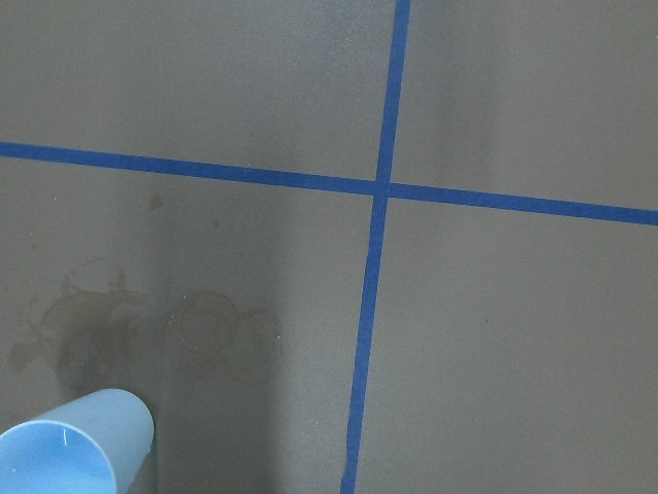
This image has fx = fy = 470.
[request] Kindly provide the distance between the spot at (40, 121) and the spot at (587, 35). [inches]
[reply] 14.9 in
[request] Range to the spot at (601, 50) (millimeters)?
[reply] 321 mm
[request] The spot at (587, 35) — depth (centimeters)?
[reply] 32.0 cm
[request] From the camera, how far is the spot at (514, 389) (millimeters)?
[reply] 332 mm
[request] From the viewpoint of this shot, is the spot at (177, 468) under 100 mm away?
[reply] no
